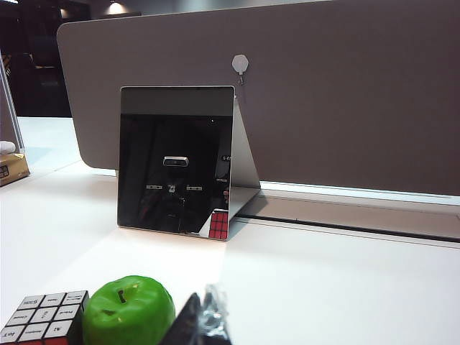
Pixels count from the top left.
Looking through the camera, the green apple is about 10.5 inches away.
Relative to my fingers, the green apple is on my left.
